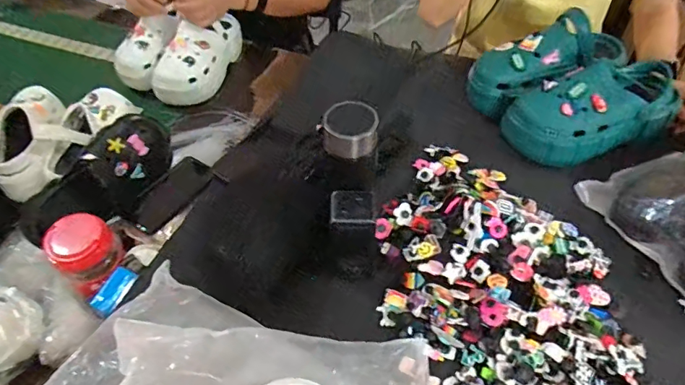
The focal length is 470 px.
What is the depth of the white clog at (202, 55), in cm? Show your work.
Opposite edges: (225, 15), (176, 106)
Physical size ≈ 22.8 cm
Size in pixels = sqrt((225 - 176)^2 + (106 - 15)^2) = 103 px
Distance = focal length * physical size / size in pixels = 470 * 22.8 / 103 = 104.0 cm
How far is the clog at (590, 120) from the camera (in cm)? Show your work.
Opposite edges: (505, 141), (674, 80)
Physical size ≈ 27.1 cm
Size in pixels = sqrt((674 - 505)^2 + (141 - 80)^2) = 180 px
Distance = focal length * physical size / size in pixels = 470 * 27.1 / 180 = 70.8 cm
